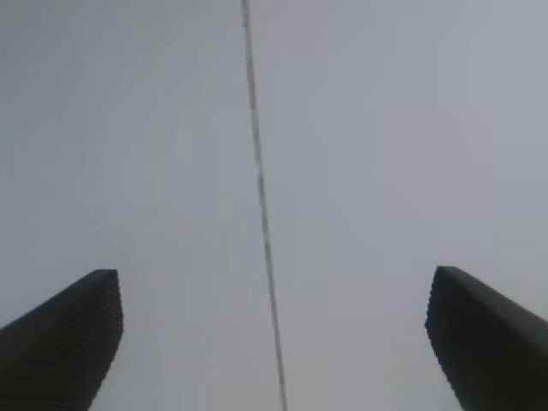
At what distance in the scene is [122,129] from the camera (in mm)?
363

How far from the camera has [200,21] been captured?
36.1cm

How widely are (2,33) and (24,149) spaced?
0.304 feet

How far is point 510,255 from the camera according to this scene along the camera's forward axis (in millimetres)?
388

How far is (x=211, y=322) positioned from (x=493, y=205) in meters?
0.26

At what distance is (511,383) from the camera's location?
0.284ft

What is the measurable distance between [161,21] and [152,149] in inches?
4.07

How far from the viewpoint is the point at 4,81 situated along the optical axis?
0.36 metres

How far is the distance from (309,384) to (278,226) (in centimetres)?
13.9

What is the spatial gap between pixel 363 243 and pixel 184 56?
0.706 feet

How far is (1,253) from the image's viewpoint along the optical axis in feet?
1.19

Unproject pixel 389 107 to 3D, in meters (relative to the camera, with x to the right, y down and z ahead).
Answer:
(0.093, -0.073, 0.373)

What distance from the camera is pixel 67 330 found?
0.307 ft

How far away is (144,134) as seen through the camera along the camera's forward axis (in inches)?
14.33

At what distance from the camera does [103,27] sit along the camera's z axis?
35.8cm

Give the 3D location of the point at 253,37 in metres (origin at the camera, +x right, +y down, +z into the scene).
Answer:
(-0.021, -0.129, 0.365)

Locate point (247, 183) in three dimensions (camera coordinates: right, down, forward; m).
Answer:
(-0.027, -0.008, 0.370)

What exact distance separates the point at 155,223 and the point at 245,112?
11.9 cm
